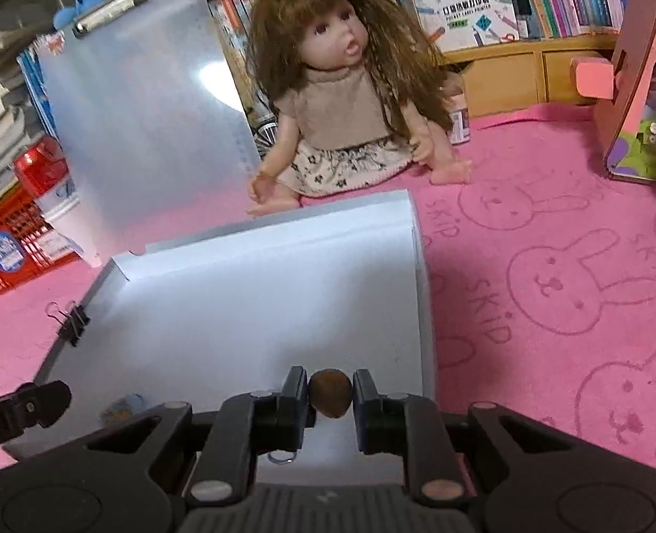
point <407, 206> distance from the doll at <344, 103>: 5.0 inches
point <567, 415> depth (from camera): 6.2 inches
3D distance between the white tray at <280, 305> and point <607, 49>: 19.2 inches
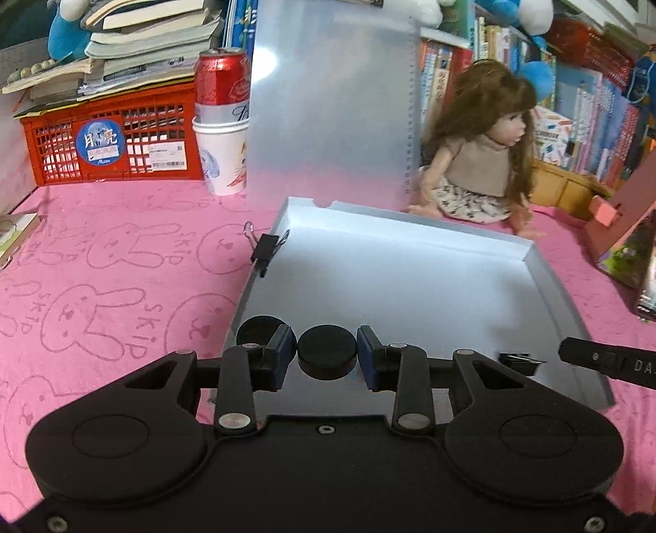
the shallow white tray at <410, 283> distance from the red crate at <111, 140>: 18.1 inches
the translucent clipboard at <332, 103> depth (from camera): 14.0 inches
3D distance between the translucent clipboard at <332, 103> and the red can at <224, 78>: 5.6 inches
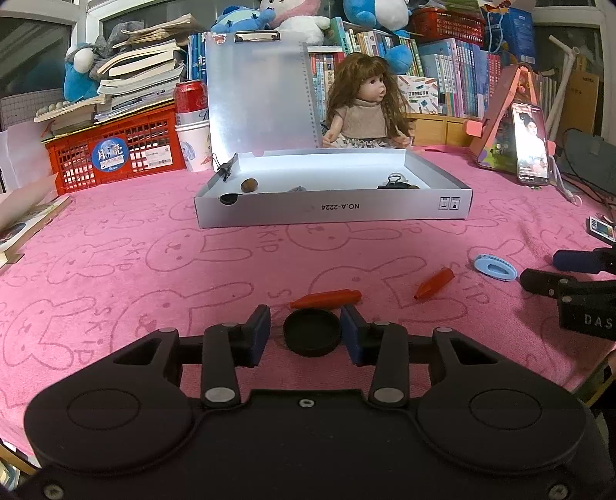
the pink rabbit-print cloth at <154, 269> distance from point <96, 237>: 5.7 inches
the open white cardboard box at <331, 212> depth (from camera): 11.2 inches
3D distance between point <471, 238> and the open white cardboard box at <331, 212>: 5.8 inches
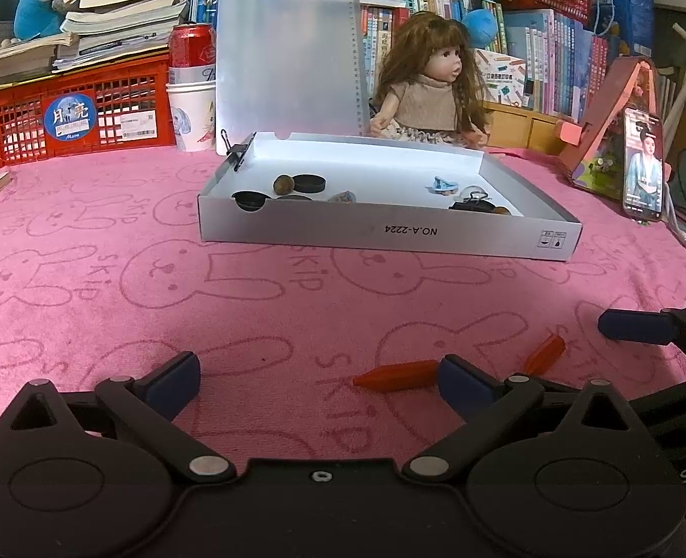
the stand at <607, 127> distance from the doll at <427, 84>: 11.7 inches
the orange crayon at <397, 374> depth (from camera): 6.3 inches
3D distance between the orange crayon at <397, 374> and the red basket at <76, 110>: 23.9 inches
